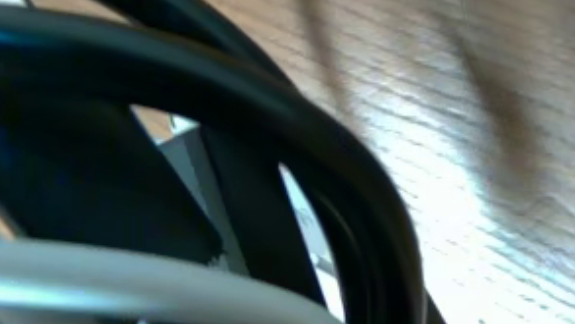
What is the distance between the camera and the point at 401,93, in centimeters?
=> It's about 16.7 centimeters away.
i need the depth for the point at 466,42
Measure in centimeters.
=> I'd estimate 15.6 centimeters.
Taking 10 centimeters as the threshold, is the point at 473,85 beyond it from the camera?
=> Yep.
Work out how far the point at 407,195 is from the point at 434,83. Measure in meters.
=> That's roughly 0.031 meters.
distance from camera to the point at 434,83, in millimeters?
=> Roughly 162 millimeters.
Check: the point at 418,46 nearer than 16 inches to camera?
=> Yep.
